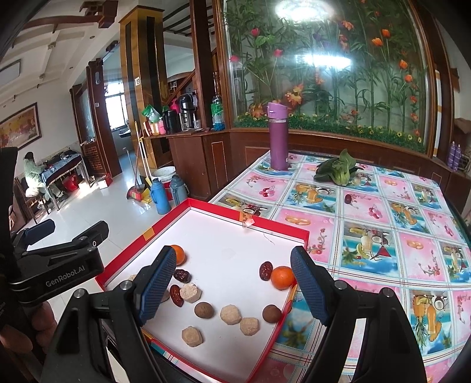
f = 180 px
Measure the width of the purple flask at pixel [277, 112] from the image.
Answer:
6 cm
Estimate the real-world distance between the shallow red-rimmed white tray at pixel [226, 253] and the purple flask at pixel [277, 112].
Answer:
43 cm
